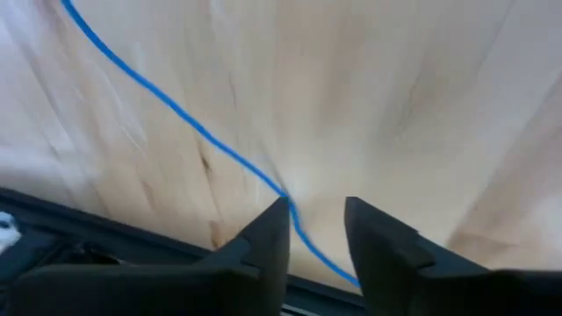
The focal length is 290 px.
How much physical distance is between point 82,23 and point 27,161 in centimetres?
13.4

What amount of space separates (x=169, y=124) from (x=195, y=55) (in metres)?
0.042

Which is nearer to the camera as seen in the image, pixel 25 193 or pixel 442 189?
pixel 442 189

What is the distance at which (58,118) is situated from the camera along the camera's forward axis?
0.551 ft

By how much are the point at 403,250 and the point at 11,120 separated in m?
0.236

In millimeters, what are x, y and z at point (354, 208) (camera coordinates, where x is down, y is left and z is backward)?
(15, -22, -89)

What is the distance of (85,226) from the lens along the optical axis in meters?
0.221

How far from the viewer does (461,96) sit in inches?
4.26

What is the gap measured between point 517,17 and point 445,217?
91mm

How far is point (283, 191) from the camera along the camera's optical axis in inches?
6.26

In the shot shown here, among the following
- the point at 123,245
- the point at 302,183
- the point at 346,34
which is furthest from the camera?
the point at 123,245

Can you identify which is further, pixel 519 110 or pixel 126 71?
pixel 126 71

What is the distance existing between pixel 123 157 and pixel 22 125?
71mm

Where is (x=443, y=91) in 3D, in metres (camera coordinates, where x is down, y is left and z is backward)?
(-0.027, -0.062, -0.109)

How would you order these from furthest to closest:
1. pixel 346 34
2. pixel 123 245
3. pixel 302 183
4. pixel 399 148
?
pixel 123 245 > pixel 302 183 > pixel 399 148 > pixel 346 34

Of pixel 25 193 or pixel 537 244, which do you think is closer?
pixel 537 244

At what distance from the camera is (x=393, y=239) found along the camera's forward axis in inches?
2.67

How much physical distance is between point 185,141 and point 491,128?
0.142m

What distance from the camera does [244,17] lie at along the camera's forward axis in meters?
0.110

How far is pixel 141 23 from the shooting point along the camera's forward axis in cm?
12.1

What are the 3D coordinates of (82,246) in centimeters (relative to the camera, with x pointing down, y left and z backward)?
(6.6, 15.6, -21.7)

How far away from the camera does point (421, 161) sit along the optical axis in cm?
12.8

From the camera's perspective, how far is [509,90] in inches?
4.07
